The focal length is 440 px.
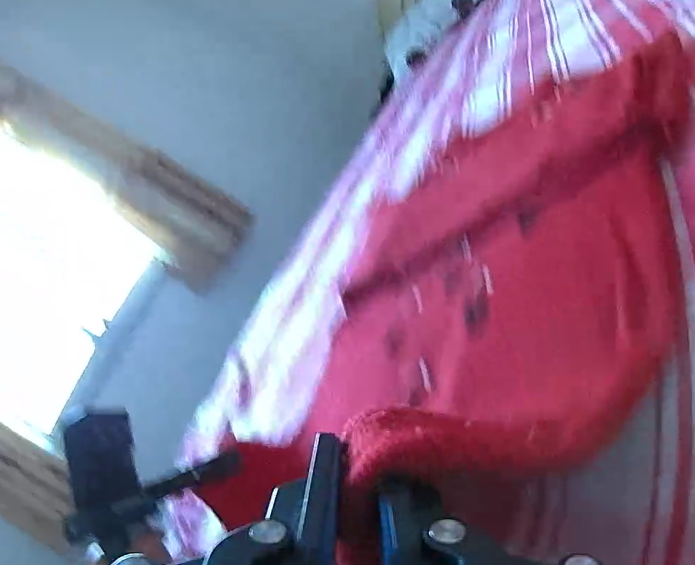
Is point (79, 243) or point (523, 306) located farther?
point (79, 243)

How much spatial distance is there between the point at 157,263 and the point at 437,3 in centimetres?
135.0

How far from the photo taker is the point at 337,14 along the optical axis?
1.728 metres

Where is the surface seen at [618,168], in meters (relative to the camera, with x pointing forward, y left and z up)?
(0.204, -0.149, 0.068)

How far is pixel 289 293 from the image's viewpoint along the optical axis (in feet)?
2.291

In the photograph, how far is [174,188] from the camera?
1534mm

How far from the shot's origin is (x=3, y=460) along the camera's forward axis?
1.080 meters

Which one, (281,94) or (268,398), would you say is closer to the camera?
(268,398)

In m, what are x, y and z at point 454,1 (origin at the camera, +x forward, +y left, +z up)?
(1.146, -0.326, 0.896)

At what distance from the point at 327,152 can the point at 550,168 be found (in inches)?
71.89

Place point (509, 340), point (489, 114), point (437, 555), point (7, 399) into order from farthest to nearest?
point (7, 399)
point (489, 114)
point (509, 340)
point (437, 555)

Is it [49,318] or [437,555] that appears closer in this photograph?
[437,555]

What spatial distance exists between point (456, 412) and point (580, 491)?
8.6 cm

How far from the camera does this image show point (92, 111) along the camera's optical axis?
1507mm

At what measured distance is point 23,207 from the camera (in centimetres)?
138.9

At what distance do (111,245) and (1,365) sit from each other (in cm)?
64.5

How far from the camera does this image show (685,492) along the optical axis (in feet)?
0.315

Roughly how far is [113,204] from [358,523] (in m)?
1.666

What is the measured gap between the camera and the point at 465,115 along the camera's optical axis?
1.761 feet

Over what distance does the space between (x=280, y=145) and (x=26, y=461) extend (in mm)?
1642

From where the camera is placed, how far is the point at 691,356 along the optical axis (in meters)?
0.121

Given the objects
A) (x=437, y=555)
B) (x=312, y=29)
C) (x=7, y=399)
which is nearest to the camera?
(x=437, y=555)

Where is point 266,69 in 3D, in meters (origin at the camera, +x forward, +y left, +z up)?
(1.973, 0.397, 1.072)
